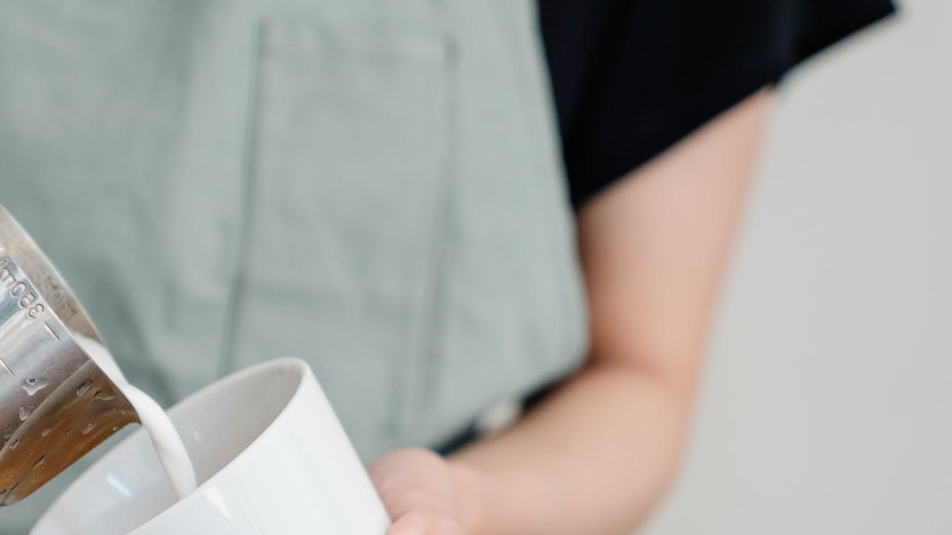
(1) Is pixel [816, 277] farther from the camera than the apron pocket seen at [346, 216], or is it the other way around? Answer in JSON.
Solution: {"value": "pixel [816, 277]"}
(2) What's the depth of pixel [591, 417] in this frame in centimetres? Answer in JSON.
Solution: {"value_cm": 66.5}
(3) the depth at pixel [575, 30] in centimetres? Answer in JSON.
Solution: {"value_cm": 68.2}
(4) What depth does the camera see pixel [840, 457] at in centimetres? Answer in JSON.
Solution: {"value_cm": 90.2}
(5) need distance the apron pocket seen at [346, 216] to pixel [816, 277]
(Unit: centimetres) Answer in JSON.
Solution: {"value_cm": 35.5}
